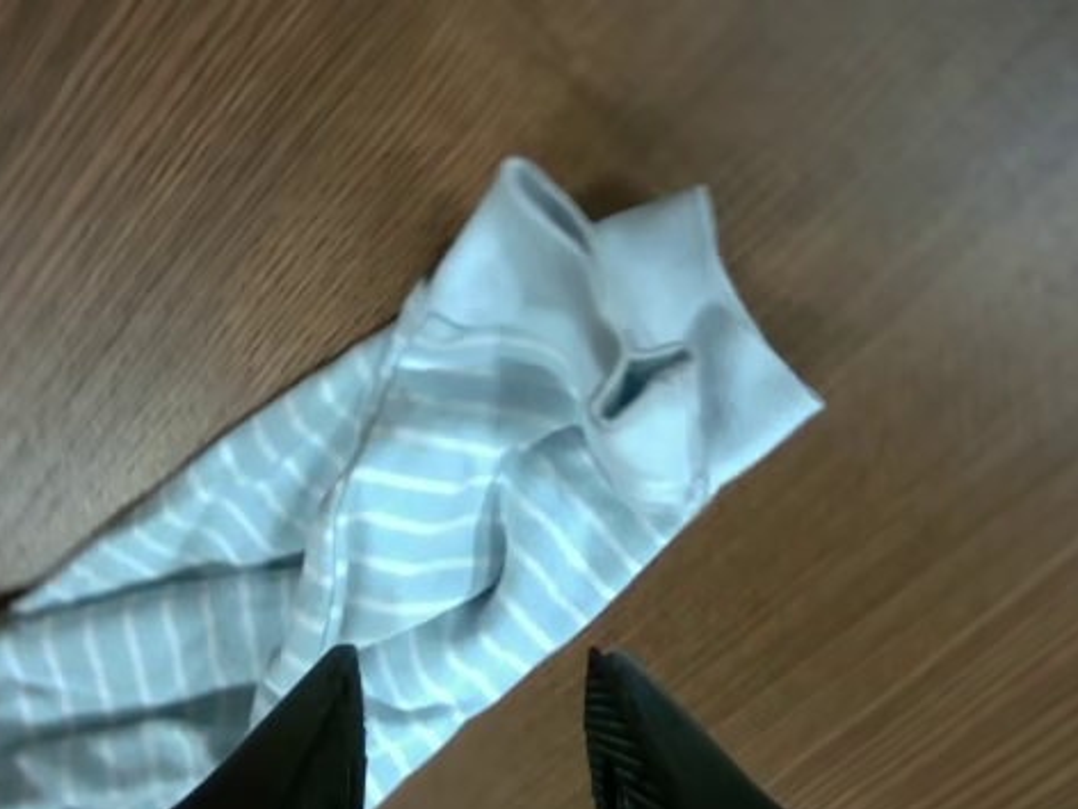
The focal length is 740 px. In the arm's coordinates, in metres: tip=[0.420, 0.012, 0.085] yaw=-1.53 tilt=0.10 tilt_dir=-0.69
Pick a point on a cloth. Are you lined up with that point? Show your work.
Cloth: pixel (421, 517)
Where the gripper would land: (471, 445)
Error right in the image ≈ -0.012 m
Error up in the image ≈ -0.016 m
Image right, in the arm's axes = (cos(yaw), sin(yaw)) = (cos(-1.53), sin(-1.53)) = (0.041, -0.999)
Image up, in the arm's axes = (-sin(yaw), cos(yaw)) = (0.999, 0.041)
Move = error right × image right + error up × image up = -0.012 × (0.041, -0.999) + (-0.016) × (0.999, 0.041) = (-0.016, 0.011) m
Target = tip + move = (0.420, 0.012) + (-0.016, 0.011) = (0.404, 0.023) m
Length of the move = √((-0.016)² + 0.011²) = 0.019 m
Lined up (within 0.02 m)? 0.019 < 0.02, so yes
